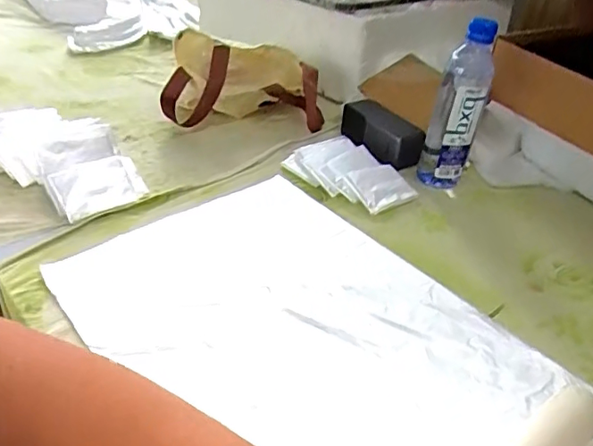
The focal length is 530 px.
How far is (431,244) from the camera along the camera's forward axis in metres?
0.612

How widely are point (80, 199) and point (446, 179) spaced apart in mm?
459

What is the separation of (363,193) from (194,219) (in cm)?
21.1

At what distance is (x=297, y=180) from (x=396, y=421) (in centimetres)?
35.5

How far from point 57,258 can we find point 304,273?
24.8 centimetres

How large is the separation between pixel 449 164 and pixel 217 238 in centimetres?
32.8

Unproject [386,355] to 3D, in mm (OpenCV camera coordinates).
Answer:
(79, 117, 471)

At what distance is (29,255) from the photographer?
1.786 feet

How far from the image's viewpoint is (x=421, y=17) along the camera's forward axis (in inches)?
33.41

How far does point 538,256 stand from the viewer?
605 mm

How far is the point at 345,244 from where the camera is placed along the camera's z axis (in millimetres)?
599

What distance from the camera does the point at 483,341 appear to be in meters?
0.489

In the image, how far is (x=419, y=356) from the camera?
47.5 cm

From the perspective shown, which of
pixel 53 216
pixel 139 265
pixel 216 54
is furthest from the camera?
pixel 216 54

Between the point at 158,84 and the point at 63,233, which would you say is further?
the point at 158,84

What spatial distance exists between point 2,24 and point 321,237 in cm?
72.1

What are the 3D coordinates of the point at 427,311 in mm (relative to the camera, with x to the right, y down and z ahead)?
(128, 87, 521)

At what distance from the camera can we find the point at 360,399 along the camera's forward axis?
44.9 centimetres

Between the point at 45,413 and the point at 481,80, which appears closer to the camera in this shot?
the point at 45,413

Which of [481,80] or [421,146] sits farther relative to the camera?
[421,146]

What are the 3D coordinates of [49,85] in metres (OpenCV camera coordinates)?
(-0.412, -0.229, 0.898)

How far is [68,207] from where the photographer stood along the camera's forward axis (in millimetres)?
604

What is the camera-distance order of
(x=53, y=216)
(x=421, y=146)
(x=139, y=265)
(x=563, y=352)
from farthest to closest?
(x=421, y=146) > (x=53, y=216) > (x=139, y=265) > (x=563, y=352)
